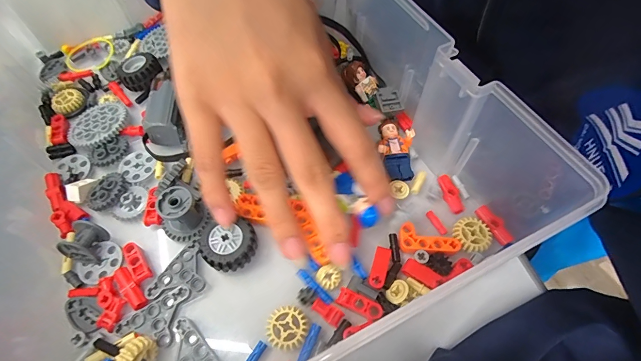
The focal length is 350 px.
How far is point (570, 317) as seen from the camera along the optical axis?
0.152m

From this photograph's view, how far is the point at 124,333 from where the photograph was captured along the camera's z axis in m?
0.174

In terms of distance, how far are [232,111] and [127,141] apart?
114 mm

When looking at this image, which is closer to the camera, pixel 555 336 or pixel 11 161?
pixel 555 336

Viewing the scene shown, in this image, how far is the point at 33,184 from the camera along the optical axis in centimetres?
22.0

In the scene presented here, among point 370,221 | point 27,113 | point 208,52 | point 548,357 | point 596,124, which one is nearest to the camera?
point 548,357

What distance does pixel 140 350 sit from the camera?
156 mm

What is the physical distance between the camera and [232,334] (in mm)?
174

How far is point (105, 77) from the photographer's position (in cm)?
27.0

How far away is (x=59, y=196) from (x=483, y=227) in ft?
0.818

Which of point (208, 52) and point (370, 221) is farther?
point (370, 221)

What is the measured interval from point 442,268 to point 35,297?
0.705 ft

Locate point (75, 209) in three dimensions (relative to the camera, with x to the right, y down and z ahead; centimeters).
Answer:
(-14.5, 1.7, 20.6)

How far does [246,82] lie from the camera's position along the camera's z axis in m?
0.157

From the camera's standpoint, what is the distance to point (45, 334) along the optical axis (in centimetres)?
17.5

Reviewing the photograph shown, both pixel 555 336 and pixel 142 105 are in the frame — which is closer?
pixel 555 336

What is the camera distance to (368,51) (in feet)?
0.849

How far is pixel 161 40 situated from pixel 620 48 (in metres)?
0.311

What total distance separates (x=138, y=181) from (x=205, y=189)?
0.070 m

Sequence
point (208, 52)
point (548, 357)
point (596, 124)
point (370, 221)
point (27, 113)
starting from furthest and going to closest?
point (27, 113), point (596, 124), point (370, 221), point (208, 52), point (548, 357)

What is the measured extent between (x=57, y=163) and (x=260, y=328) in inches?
6.85

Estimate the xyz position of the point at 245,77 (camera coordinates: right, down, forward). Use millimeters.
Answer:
(-34, -46, 156)

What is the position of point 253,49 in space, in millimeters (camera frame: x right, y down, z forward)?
(-30, -58, 154)
